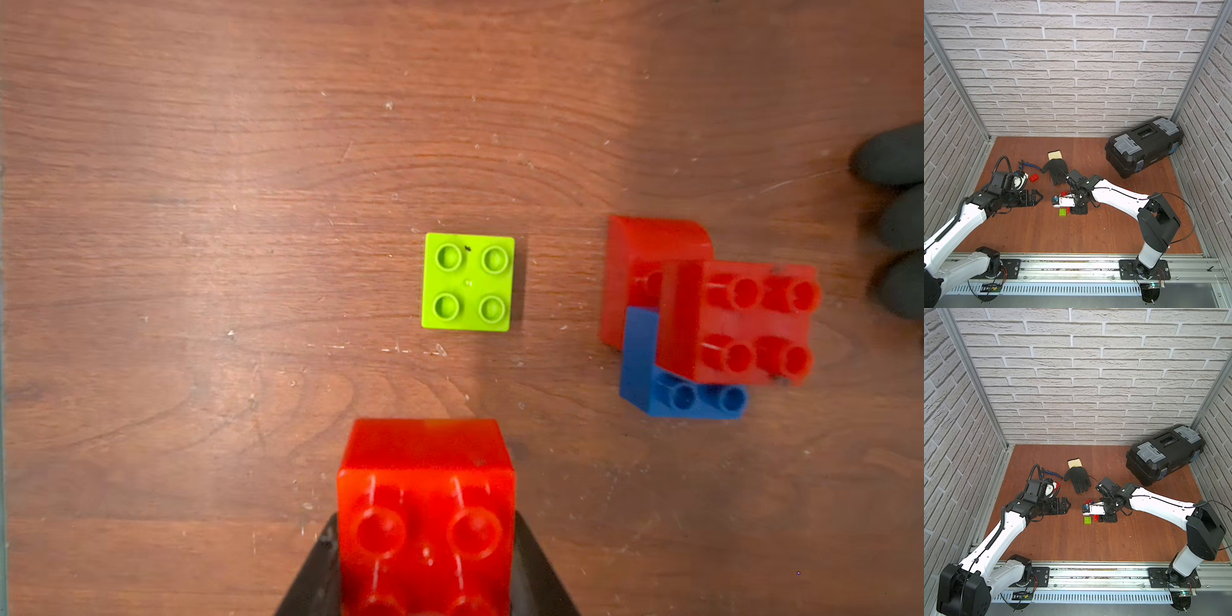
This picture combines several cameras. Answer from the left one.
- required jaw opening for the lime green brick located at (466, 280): 3.2 cm.
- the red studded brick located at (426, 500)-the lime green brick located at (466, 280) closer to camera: The red studded brick.
